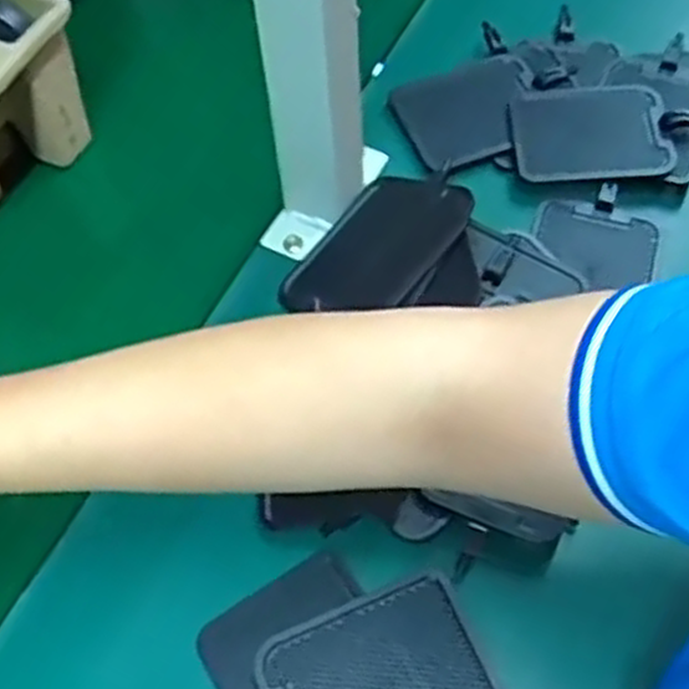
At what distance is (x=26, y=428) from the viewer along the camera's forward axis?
0.356 meters

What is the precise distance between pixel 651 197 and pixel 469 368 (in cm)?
29.7

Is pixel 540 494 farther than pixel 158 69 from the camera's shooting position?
No

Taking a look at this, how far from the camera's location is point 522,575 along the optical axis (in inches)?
17.60

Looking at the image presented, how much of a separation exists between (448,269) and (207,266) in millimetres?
393

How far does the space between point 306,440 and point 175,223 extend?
0.561 meters

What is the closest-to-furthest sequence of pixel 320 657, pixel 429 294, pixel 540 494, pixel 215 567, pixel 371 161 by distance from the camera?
pixel 540 494 → pixel 320 657 → pixel 215 567 → pixel 429 294 → pixel 371 161

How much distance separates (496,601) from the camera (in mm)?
439

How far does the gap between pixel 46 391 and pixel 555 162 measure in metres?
0.350

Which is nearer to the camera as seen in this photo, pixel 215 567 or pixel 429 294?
pixel 215 567

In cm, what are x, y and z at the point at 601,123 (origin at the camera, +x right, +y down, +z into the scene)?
(16.9, -14.6, 59.1)

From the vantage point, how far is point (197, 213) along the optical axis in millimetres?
855

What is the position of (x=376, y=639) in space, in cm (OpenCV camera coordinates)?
(1.5, 13.8, 43.1)

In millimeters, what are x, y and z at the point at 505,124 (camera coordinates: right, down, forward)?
(107, -146, 598)

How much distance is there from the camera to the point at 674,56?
0.613 meters

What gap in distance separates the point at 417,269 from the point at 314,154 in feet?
0.290

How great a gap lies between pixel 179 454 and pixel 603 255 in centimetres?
32.3

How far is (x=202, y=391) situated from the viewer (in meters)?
0.347

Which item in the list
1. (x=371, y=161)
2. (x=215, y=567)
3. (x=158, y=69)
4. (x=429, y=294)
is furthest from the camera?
(x=158, y=69)

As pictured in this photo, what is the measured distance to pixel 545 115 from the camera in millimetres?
604

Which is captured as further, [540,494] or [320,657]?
[320,657]

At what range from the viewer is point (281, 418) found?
13.39 inches

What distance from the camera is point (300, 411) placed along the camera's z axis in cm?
33.8
